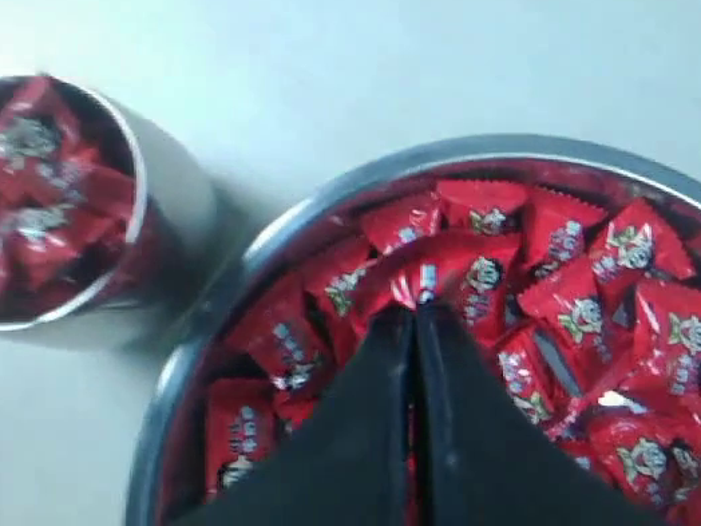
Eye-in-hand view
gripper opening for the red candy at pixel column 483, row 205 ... 17 mm
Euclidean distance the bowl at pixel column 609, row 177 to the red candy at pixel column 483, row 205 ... 41 mm
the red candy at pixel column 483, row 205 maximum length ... 24 mm
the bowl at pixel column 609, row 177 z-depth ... 211 mm
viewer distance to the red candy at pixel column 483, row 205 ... 214 mm
